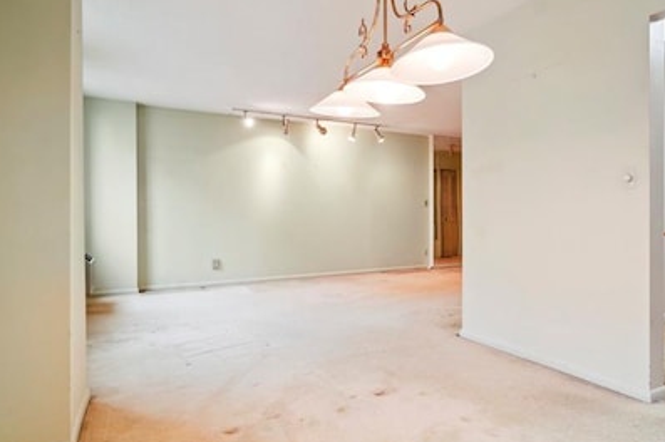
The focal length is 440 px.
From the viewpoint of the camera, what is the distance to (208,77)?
5497 millimetres

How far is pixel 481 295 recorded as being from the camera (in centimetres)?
380

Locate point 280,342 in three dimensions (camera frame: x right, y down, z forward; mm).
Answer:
(-432, 1081, 4090)

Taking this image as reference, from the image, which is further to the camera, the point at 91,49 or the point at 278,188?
the point at 278,188

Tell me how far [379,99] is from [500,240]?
1.91 meters

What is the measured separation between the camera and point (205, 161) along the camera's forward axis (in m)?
7.21

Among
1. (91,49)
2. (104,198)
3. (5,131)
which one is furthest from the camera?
(104,198)

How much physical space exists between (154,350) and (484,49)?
357 centimetres

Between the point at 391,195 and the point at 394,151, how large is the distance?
0.86 meters

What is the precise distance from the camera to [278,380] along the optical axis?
3.16 metres

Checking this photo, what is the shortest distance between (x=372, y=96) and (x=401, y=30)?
6.87ft

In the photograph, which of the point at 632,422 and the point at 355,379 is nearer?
the point at 632,422

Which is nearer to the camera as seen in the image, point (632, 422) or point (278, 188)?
point (632, 422)

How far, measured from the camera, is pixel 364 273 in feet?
27.0

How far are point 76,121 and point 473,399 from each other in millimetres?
2713

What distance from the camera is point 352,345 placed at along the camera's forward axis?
3.89 m

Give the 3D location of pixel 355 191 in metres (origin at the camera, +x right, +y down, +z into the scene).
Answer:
(0.49, -0.55, 8.23)

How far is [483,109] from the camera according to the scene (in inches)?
147

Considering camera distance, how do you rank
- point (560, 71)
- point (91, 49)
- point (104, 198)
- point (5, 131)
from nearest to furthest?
1. point (5, 131)
2. point (560, 71)
3. point (91, 49)
4. point (104, 198)

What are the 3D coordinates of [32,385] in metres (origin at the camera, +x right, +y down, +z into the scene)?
(-1.36, 0.76, 2.26)

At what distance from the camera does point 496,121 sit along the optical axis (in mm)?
3603

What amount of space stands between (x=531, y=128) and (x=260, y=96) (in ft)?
13.2

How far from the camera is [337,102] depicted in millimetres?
2638
